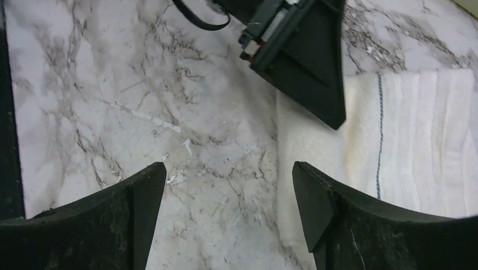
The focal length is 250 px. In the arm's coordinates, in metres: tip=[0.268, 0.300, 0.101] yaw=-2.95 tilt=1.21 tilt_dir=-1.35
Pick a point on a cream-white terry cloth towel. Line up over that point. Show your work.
Cream-white terry cloth towel: at (399, 153)
Spot straight below the gripper: (240, 186)
Gap right in the picture: about 0.148 m
Gap up in the picture: about 0.025 m
Picture right, in the arm's axes = (cos(yaw), sin(yaw)) = (cos(-2.95), sin(-2.95)) = (-0.982, -0.190)
Picture up, in the arm's axes = (-sin(yaw), cos(yaw)) = (0.190, -0.982)
Move = gap right * picture right + gap up * picture up = 0.148 * (-0.982, -0.190) + 0.025 * (0.190, -0.982) = (-0.141, -0.053) m
Goal = tip + move = (0.268, 0.300) + (-0.141, -0.053) = (0.127, 0.247) m
Distance to move = sqrt((-0.141)^2 + (-0.053)^2) = 0.151 m
Lined up before the move (within 0.02 m)? 0.151 >= 0.02, so no
